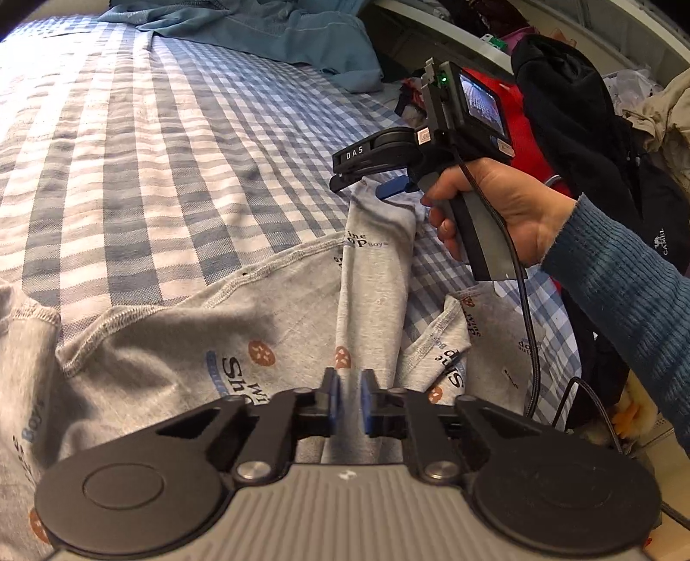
| the point at (294, 162) farther than the blue-and-white checked bedsheet near (151, 151) by (cm) | 11.3 |
| the pants near (171, 345) distance to camera (cm) | 14.7 |
| nearest to cam (the point at (224, 108)|the rumpled teal garment near (268, 30)) | point at (224, 108) |
| the point at (266, 127) depth value (cm) | 36.8 |
